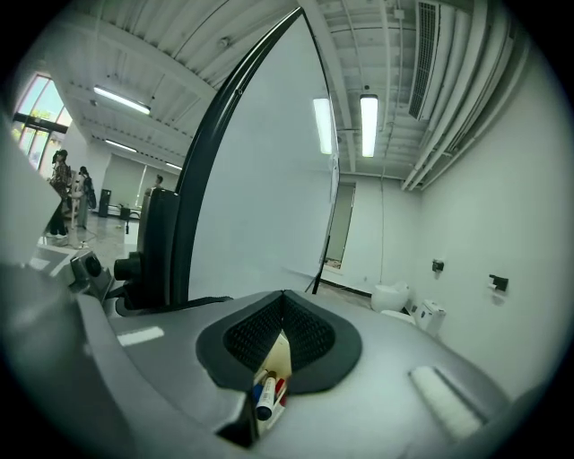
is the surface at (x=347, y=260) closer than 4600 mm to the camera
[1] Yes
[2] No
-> 1
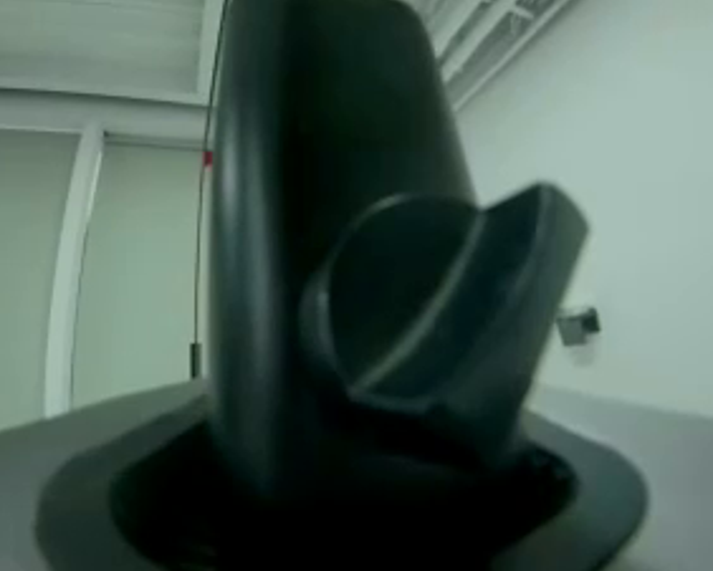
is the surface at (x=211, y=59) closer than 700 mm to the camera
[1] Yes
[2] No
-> 2
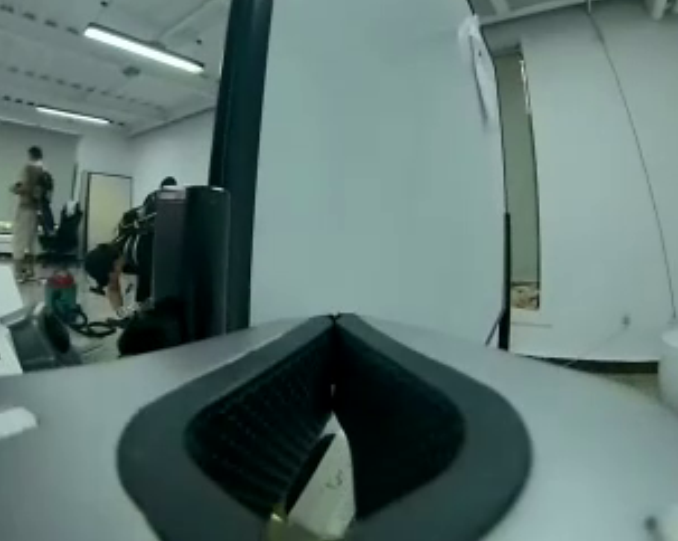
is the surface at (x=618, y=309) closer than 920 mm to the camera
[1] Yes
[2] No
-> 2
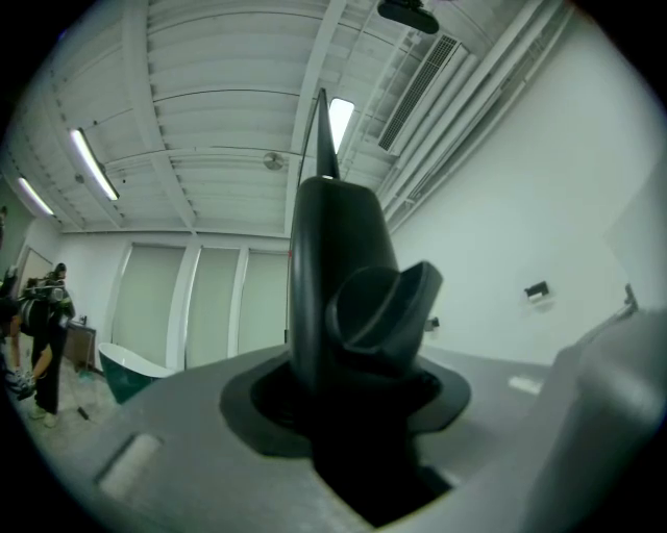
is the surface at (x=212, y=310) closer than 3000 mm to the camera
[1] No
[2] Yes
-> 2
